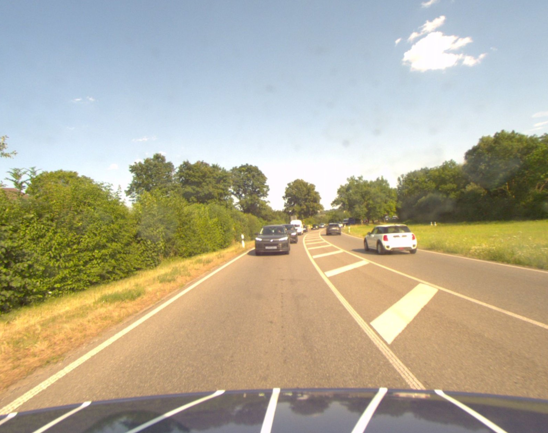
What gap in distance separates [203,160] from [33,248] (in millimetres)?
67704

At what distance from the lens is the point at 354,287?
8210 mm

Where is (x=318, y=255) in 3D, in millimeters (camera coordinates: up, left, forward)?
(-2126, -2394, 17013)

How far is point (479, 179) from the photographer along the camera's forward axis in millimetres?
74874

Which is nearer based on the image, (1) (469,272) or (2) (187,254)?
(1) (469,272)

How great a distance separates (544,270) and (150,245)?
1359 centimetres

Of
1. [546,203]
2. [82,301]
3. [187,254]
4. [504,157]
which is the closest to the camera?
[82,301]

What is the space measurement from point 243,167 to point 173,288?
69693mm

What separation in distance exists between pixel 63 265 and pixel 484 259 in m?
14.4

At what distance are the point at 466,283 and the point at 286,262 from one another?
25.3ft

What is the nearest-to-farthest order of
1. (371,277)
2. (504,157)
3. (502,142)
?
1. (371,277)
2. (504,157)
3. (502,142)

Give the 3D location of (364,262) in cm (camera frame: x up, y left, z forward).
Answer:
(-195, -379, 1311)

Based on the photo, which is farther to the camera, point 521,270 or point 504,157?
point 504,157

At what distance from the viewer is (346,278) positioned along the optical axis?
9609 millimetres

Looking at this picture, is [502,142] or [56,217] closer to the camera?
[56,217]

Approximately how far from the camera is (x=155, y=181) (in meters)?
62.3

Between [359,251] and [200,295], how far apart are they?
12.0m

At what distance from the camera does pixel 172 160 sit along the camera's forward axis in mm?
64166

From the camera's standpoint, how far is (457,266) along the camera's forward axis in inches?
433

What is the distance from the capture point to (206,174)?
6877cm

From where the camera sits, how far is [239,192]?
251 ft

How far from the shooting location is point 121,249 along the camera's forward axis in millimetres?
10056

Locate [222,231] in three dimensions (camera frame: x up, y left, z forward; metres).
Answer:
(-1.12, 3.85, 23.44)
